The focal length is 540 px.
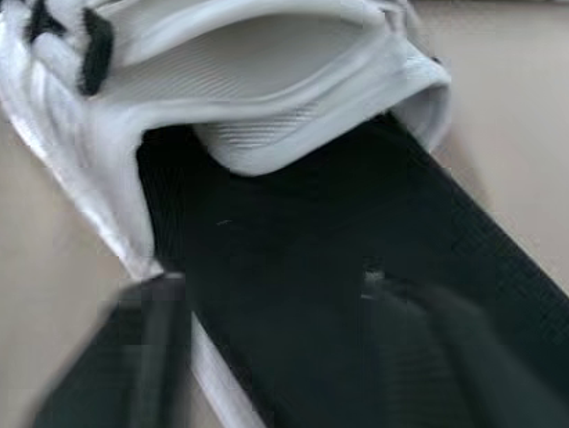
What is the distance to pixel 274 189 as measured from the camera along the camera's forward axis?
6.05 inches

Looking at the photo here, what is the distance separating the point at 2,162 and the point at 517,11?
239mm

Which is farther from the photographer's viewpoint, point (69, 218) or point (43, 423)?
point (69, 218)

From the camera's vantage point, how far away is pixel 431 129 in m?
0.18

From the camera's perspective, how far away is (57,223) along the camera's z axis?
15.0 cm

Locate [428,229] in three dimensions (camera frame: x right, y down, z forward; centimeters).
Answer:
(4.0, 0.4, 15.8)

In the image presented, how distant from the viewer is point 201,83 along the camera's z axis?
0.13 metres

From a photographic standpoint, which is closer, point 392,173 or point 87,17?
point 87,17

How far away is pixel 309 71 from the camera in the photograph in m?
0.14

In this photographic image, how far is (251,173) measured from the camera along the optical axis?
0.485 feet

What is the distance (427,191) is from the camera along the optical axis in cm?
16.7

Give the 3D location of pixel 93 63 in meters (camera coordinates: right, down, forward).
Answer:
(-0.040, -0.032, 0.111)

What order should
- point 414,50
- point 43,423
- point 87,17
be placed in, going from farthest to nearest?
point 414,50, point 87,17, point 43,423

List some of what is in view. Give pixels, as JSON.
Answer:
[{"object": "footbed", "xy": [292, 276]}]

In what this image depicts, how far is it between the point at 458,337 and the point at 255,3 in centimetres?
8.4

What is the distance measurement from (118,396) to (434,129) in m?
0.15

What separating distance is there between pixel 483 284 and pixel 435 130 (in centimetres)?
5.8

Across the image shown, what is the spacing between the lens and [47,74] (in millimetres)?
123
